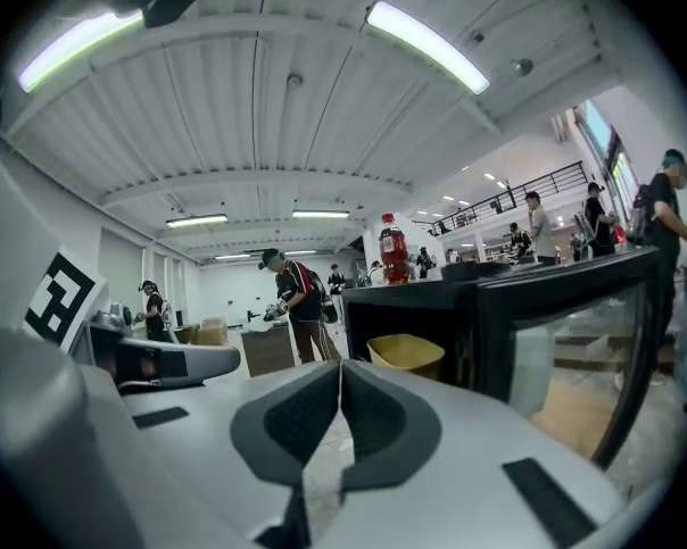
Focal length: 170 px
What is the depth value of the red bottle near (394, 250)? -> 0.356 m
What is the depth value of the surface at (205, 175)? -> 1.785 m
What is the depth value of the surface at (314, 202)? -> 3.371 m
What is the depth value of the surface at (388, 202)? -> 3.679 m
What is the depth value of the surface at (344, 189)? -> 3.031 m
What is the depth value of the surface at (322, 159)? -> 2.174 m
